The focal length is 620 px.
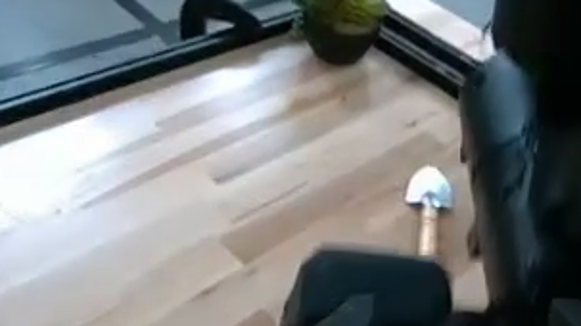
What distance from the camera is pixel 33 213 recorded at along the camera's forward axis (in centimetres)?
57.8

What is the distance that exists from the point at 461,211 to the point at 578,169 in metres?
0.481

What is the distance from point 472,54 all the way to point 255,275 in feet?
1.604

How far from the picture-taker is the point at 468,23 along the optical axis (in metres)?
0.938

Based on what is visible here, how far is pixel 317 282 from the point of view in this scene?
0.158 metres

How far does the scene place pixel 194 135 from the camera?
2.242 feet

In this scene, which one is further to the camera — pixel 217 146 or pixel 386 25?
pixel 386 25

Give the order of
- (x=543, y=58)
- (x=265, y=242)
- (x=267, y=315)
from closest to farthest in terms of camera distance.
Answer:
1. (x=543, y=58)
2. (x=267, y=315)
3. (x=265, y=242)

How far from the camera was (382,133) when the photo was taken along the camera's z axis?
720 millimetres

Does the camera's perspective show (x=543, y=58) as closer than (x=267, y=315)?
Yes

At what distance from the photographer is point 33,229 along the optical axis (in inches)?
22.24

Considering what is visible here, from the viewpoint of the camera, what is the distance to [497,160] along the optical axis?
211 mm

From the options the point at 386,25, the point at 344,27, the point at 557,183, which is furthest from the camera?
the point at 386,25

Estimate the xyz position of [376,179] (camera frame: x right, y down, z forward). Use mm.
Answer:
(93, 18, 659)

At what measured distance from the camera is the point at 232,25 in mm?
816

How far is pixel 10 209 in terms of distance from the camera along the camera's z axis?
0.580m

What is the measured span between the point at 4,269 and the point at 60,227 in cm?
5.7

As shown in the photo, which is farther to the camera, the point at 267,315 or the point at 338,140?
the point at 338,140

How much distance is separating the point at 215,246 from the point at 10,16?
210.2cm

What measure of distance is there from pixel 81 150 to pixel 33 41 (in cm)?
180.5

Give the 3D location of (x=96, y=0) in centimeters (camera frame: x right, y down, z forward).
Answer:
(-70.5, -59.8, 255.5)

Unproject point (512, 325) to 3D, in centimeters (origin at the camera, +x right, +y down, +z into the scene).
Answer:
(6.2, 4.5, 16.4)
